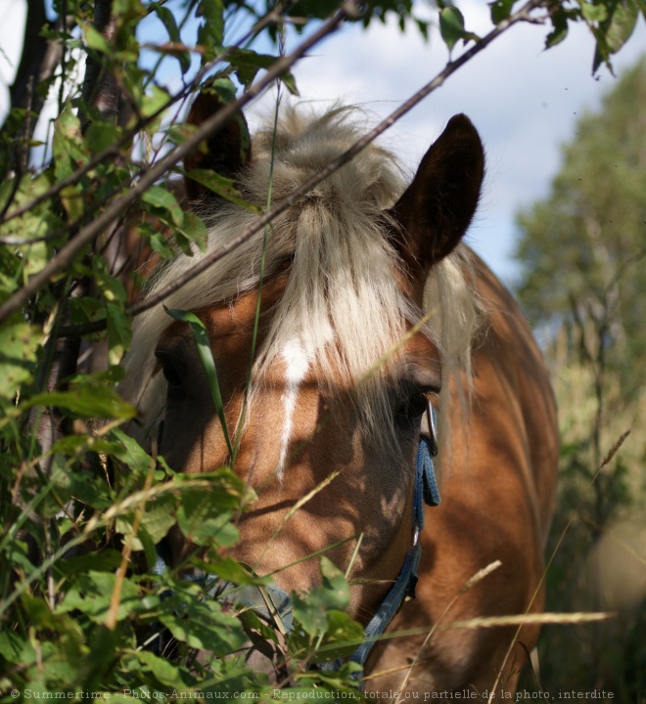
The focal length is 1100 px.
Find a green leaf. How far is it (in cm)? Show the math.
Location: (206, 363)
Endpoints: (186, 312), (233, 455)
Apparent size = √((233 - 186)² + (455 - 312)²) = 151 px
True size ≈ 11.9 cm
Distance = focal length × true size / apparent size = 1100 × 11.9 / 151 = 86.7 cm
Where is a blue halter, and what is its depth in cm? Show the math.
Location: (391, 603)
Endpoints: (257, 613), (439, 502)
Apparent size = √((439 - 257)² + (613 - 502)²) = 213 px
True size ≈ 18.8 cm
Distance = focal length × true size / apparent size = 1100 × 18.8 / 213 = 97.1 cm
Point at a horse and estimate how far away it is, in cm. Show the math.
Location: (363, 394)
Endpoints: (207, 91), (481, 697)
Apparent size = √((481 - 207)² + (697 - 91)²) = 665 px
True size ≈ 60.8 cm
Distance = focal length × true size / apparent size = 1100 × 60.8 / 665 = 100.6 cm
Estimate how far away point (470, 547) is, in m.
1.208
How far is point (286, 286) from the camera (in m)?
0.968
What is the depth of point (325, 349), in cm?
93.3
